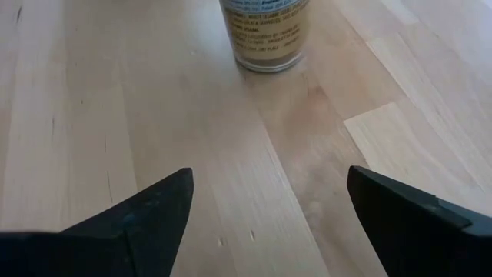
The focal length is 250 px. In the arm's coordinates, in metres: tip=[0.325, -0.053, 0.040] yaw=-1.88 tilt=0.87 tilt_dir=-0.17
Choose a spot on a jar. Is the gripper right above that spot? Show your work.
Jar: at (264, 35)
Going straight down, the gripper lands at: (275, 206)
Gap right in the picture ≈ 0.000 m
Gap up in the picture ≈ 0.098 m
Picture right, in the arm's axes = (cos(yaw), sin(yaw)) = (cos(-1.88), sin(-1.88)) = (-0.304, -0.953)
Picture up, in the arm's axes = (-sin(yaw), cos(yaw)) = (0.953, -0.304)
Move = gap right × picture right + gap up × picture up = 0.000 × (-0.304, -0.953) + 0.098 × (0.953, -0.304) = (0.093, -0.030) m
New position = tip + move = (0.325, -0.053) + (0.093, -0.030) = (0.418, -0.083) m
Length of the move = √(0.093² + (-0.030)²) = 0.098 m
Lined up (within 0.02 m)? 0.098 ≥ 0.02, so no
